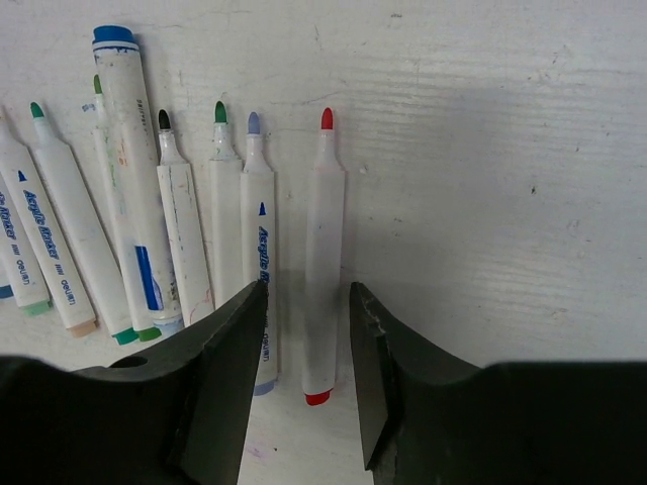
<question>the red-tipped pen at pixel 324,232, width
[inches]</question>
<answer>~0.5in</answer>
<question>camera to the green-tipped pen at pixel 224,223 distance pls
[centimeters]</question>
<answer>~14.9cm</answer>
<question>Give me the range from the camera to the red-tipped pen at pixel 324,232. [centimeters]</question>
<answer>~14.2cm</answer>
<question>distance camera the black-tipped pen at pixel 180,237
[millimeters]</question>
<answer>~156mm</answer>
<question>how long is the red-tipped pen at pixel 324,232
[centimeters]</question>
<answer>~11.6cm</answer>
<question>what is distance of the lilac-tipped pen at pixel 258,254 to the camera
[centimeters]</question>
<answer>~15.1cm</answer>
